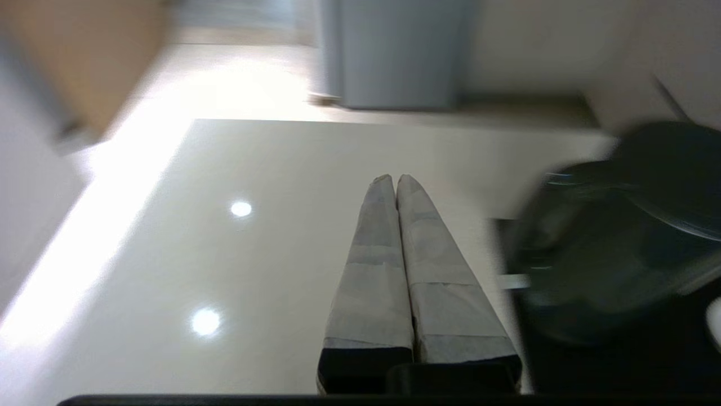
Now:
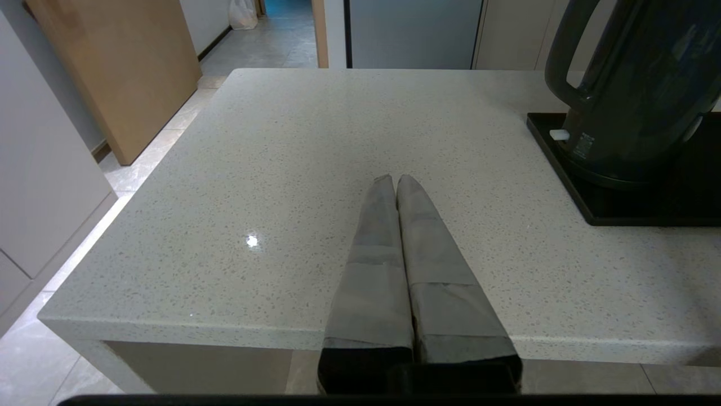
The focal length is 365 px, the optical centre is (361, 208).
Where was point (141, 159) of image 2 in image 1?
[107, 136]
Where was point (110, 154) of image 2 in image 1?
[72, 130]
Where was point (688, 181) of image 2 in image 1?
[644, 332]
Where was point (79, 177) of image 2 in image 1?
[37, 170]
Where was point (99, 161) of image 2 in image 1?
[58, 144]
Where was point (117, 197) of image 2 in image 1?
[85, 184]
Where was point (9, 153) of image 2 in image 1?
out of view
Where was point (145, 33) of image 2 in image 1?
out of view
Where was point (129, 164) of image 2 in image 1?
[95, 142]
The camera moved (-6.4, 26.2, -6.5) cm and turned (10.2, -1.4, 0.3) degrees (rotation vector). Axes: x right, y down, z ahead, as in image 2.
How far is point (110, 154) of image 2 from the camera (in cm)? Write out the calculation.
In image 1: (72, 130)
Lens distortion: small
Without the rotation = (72, 130) rotated by (-10.2, 1.4, -0.3) degrees = (92, 198)
Parallax in y = 198 - 154 = 44 px
Pixels from centre = 198 - 208 = -10 px
Depth = (focal length * move down - pixels from centre * move ahead) / parallax = (365 * 26.2 - (-10) * (-6.5)) / 44 = (9563 - 65) / 44 = 9498 / 44 = 215.9 cm
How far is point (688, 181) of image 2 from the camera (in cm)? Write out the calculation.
In image 1: (644, 332)
Lens distortion: small
Without the rotation = (644, 332) rotated by (-10.2, 1.4, -0.3) degrees = (684, 412)
Parallax in y = 412 - 181 = 231 px
Pixels from centre = 412 - 208 = 204 px
Depth = (focal length * move down - pixels from centre * move ahead) / parallax = (365 * 26.2 - 204 * (-6.5)) / 231 = (9563 - (-1326)) / 231 = 10889 / 231 = 47.1 cm
